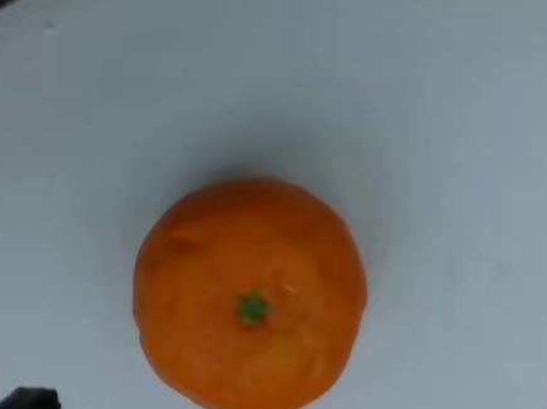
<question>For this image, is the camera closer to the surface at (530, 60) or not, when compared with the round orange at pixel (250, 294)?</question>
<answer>No.</answer>
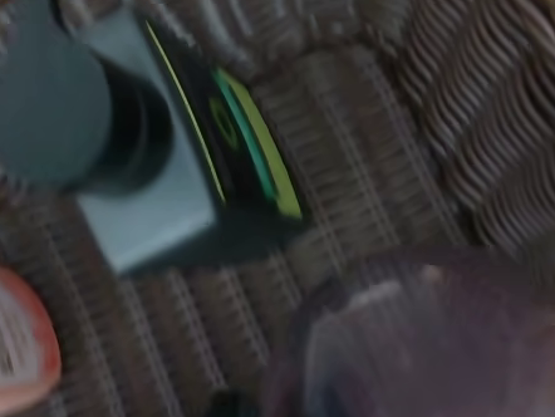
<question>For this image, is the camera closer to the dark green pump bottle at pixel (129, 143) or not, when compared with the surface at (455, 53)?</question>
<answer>Yes.</answer>
